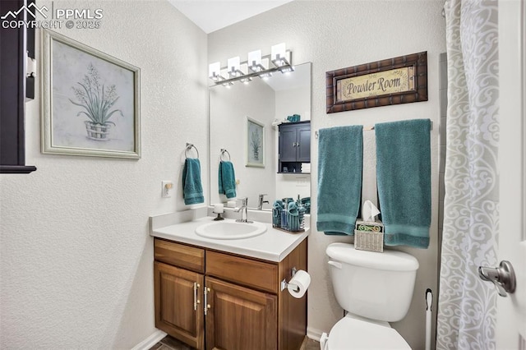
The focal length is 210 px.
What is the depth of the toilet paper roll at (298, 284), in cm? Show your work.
Edge pixels: (307, 272), (291, 295)
True span ≈ 14.9 cm
Span in the image = sqrt((307 - 291)^2 + (295 - 272)^2) = 28 px
Depth = focal length * true span / span in the image = 210 * 14.9 / 28 = 111.8 cm
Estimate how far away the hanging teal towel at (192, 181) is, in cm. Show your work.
Edge pixels: (189, 157), (194, 204)
True span ≈ 38.5 cm
Span in the image = sqrt((194 - 189)^2 + (204 - 157)^2) = 47 px
Depth = focal length * true span / span in the image = 210 * 38.5 / 47 = 172.0 cm
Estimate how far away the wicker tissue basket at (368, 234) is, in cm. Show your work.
Edge pixels: (368, 221), (368, 251)
True span ≈ 17.9 cm
Span in the image = 251 - 221 = 30 px
Depth = focal length * true span / span in the image = 210 * 17.9 / 30 = 125.3 cm
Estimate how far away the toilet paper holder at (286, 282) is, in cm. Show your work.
Edge pixels: (294, 267), (294, 289)
True span ≈ 11.7 cm
Span in the image = 289 - 267 = 22 px
Depth = focal length * true span / span in the image = 210 * 11.7 / 22 = 111.7 cm
